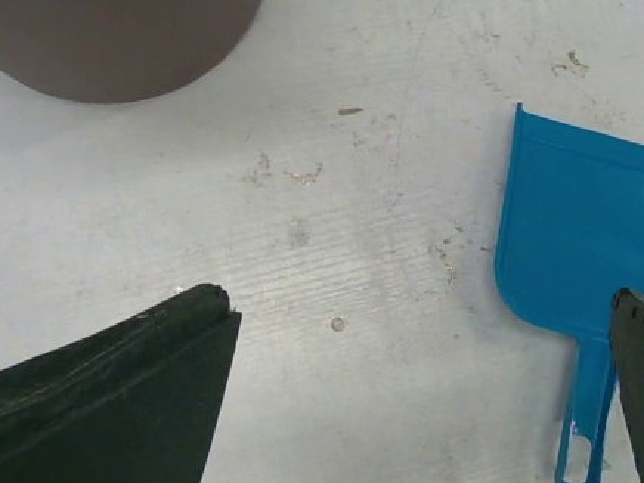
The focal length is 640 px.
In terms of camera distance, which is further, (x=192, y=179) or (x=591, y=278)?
(x=192, y=179)

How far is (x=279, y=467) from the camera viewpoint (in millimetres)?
310

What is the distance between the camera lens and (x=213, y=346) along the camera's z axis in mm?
142

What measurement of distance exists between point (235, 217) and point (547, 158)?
6.41 inches

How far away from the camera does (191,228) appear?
0.333 meters

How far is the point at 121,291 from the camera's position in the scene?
331mm

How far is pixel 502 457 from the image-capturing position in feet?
0.986

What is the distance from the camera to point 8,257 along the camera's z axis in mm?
338

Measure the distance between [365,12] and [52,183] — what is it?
18.1cm

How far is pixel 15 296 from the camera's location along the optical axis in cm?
33.5

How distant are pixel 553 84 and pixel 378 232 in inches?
4.92

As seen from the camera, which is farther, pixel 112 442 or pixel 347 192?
pixel 347 192

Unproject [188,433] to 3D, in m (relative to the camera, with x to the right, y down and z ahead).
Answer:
(-0.025, 0.037, 0.130)

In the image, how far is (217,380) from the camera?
0.481 feet

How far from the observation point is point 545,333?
1.011 feet

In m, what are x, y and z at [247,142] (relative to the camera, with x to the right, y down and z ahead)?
(-0.036, -0.051, 0.338)

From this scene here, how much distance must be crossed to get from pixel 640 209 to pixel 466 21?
0.455ft

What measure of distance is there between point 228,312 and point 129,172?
0.687ft

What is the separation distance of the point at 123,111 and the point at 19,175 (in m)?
0.058

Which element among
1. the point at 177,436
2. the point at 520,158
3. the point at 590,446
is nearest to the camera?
the point at 177,436

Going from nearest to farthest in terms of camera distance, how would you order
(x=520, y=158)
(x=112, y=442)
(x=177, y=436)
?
(x=112, y=442) → (x=177, y=436) → (x=520, y=158)

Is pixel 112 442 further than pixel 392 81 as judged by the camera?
No

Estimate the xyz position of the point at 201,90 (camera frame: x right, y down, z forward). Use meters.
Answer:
(-0.060, -0.078, 0.345)
